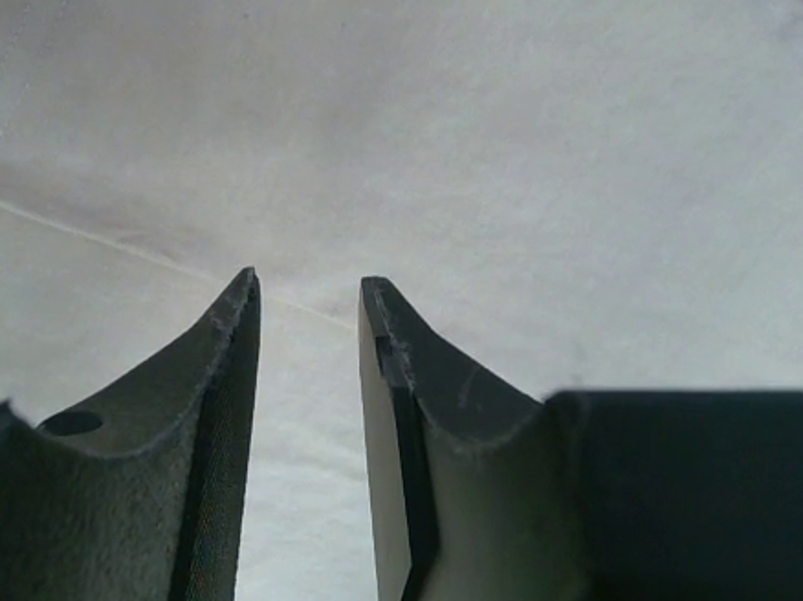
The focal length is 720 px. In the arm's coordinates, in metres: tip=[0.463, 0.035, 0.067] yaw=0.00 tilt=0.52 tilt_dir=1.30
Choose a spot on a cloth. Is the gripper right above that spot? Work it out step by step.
Cloth: at (310, 19)
Where the gripper would land: (287, 196)
Error right in the picture ≈ 0.007 m
Error up in the picture ≈ 0.047 m
Picture right, in the arm's axes = (cos(yaw), sin(yaw)) = (cos(0.00), sin(0.00)) = (1.000, 0.000)
Picture up, in the arm's axes = (-sin(yaw), cos(yaw)) = (0.000, 1.000)
Move = error right · picture right + error up · picture up = 0.007 · (1.000, 0.000) + 0.047 · (0.000, 1.000) = (0.007, 0.047) m
Goal = tip + move = (0.463, 0.035) + (0.007, 0.047) = (0.470, 0.082) m
Distance to move = √(0.007² + 0.047²) = 0.048 m
Lined up (within 0.02 m)? 0.048 ≥ 0.02, so no
